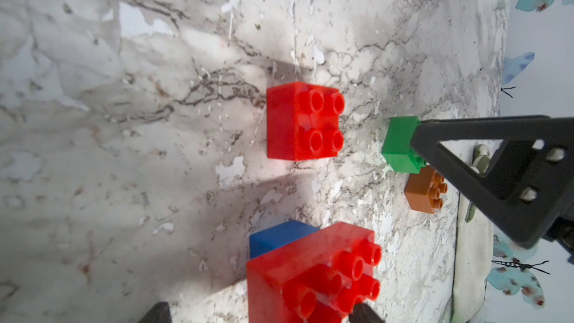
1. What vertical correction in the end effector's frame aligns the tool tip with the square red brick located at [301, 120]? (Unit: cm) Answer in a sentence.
In the gripper's own frame, the vertical correction needed to align with the square red brick located at [301, 120] is 5.7cm up.
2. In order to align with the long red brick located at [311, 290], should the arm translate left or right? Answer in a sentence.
For alignment with the long red brick located at [311, 290], the direction of travel is right.
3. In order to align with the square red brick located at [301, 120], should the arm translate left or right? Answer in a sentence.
For alignment with the square red brick located at [301, 120], the direction of travel is right.
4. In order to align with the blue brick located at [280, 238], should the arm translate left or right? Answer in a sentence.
For alignment with the blue brick located at [280, 238], the direction of travel is right.
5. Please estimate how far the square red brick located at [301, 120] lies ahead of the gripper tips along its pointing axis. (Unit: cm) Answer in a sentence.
The approach-axis offset between the TCP and the square red brick located at [301, 120] is 4.3cm.
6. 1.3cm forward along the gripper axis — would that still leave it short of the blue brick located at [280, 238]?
Yes.
